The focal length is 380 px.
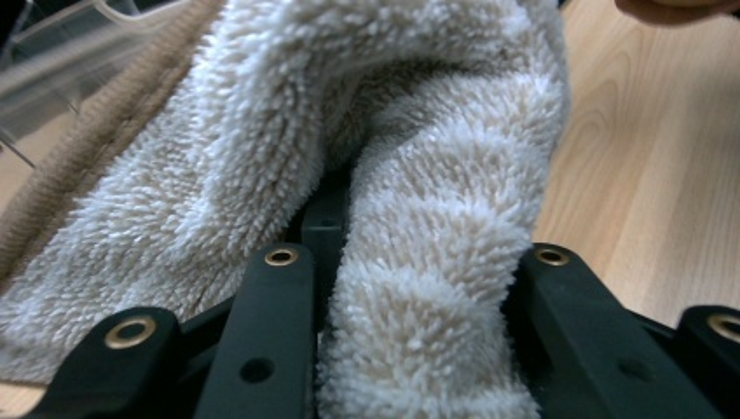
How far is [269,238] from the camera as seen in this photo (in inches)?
3.57

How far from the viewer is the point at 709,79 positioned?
9.56 inches

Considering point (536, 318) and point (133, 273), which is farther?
point (133, 273)

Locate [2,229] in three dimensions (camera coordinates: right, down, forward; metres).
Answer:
(-0.089, 0.005, 0.091)

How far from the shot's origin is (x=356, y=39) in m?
0.07

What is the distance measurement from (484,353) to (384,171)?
40 millimetres

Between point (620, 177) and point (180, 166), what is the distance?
21.7 centimetres

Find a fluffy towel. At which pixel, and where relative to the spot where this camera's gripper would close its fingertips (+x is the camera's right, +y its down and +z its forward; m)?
[437, 217], offset (0.003, -0.001, -0.040)

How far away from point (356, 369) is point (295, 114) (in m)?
0.05

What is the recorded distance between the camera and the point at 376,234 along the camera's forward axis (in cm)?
7.4

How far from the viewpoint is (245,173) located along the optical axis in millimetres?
82

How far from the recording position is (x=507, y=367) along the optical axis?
0.07 meters

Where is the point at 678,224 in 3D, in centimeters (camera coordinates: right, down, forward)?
(15.0, 0.7, 18.3)

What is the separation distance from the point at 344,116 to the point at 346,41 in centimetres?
1.8

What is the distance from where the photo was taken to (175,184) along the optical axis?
88mm

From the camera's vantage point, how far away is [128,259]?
9.1cm

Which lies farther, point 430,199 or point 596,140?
point 596,140

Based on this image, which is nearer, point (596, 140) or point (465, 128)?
point (465, 128)
